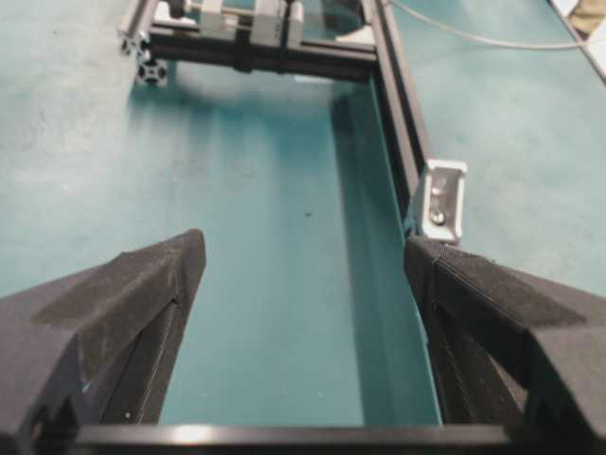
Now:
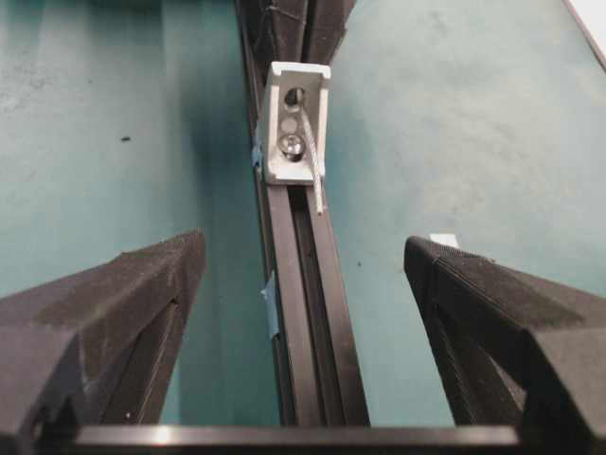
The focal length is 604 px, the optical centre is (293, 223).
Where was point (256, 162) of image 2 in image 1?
[408, 229]
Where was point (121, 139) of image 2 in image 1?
[305, 215]
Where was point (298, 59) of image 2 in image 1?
[444, 158]
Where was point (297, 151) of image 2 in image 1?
[441, 219]
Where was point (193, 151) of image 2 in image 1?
[355, 224]
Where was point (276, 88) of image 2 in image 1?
[429, 178]
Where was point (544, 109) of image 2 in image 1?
out of view
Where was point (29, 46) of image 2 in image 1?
[237, 151]
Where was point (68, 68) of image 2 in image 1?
[265, 166]
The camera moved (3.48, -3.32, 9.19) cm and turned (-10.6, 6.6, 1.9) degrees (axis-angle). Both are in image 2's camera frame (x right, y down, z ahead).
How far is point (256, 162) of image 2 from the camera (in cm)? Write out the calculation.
Same point in image 1: (408, 229)
Lens distortion: small
Without the rotation = (408, 229) rotated by (10.6, -6.6, -1.9) degrees = (336, 114)
Disparity in x = 336 - 256 = 80 px
Pixels from centre = 336 - 293 = 43 px
Depth = (focal length × move right - pixels from centre × move ahead) / disparity = (604 × 3.48 - 43 × 9.19) / 80 = (2101.92 - 395.17) / 80 = 1706.75 / 80 = 21.3 cm
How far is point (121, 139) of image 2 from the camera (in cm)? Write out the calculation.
Same point in image 1: (305, 215)
Lens distortion: small
Without the rotation = (305, 215) rotated by (10.6, -6.6, -1.9) degrees = (232, 102)
Disparity in x = 232 - 121 = 111 px
Pixels from centre = 232 - 293 = -61 px
Depth = (focal length × move right - pixels from centre × move ahead) / disparity = (604 × 3.48 - (-61) × 9.19) / 111 = (2101.92 - (-560.59)) / 111 = 2662.51 / 111 = 24.0 cm
